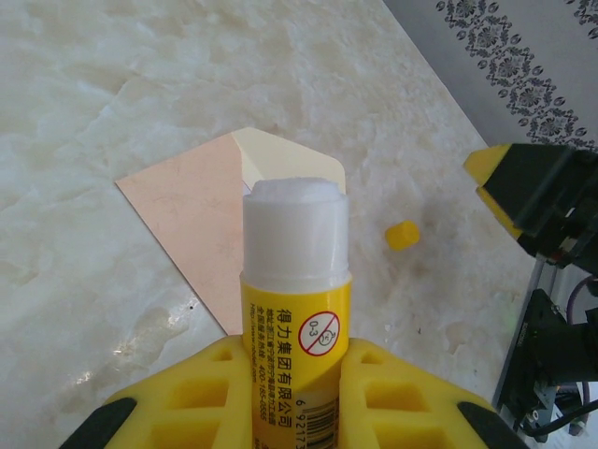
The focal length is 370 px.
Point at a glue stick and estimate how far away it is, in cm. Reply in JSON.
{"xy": [295, 276], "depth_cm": 7.3}
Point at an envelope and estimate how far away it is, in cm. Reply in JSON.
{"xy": [185, 196], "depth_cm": 27.9}
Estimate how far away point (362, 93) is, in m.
0.46
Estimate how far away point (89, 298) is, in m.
0.22
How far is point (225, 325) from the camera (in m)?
0.26
